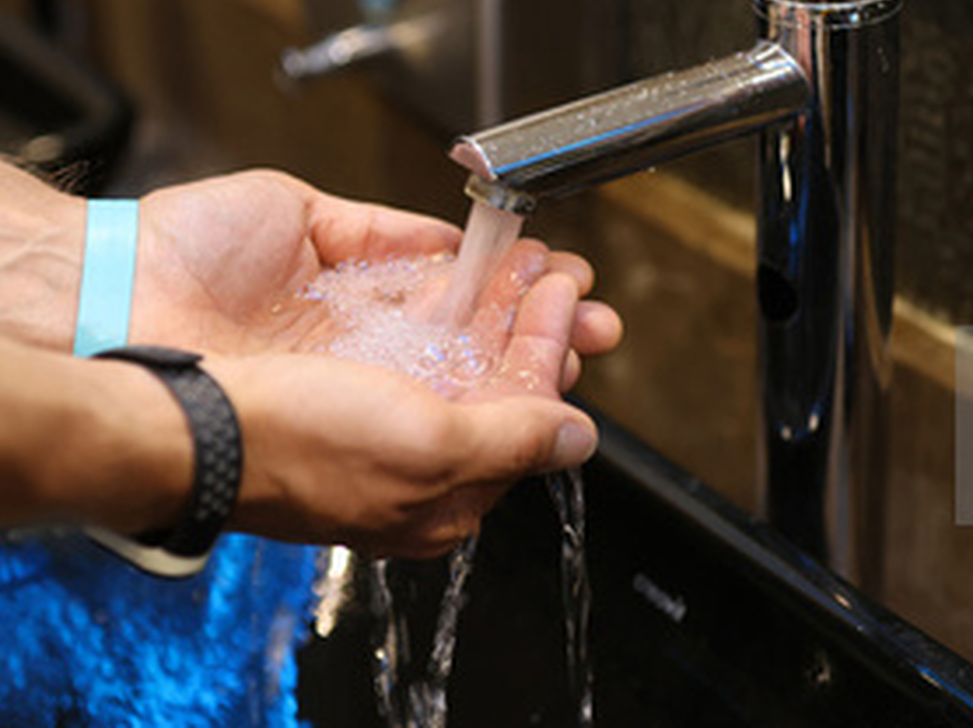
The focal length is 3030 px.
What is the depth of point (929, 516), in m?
1.190
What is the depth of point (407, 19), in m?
1.329
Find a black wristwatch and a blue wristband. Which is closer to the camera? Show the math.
Black wristwatch: pixel (204, 463), depth ≈ 85.6 cm
Blue wristband: pixel (106, 274), depth ≈ 105.0 cm
Comparison: 85.6 < 105.0
Closer: black wristwatch
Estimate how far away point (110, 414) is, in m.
0.842
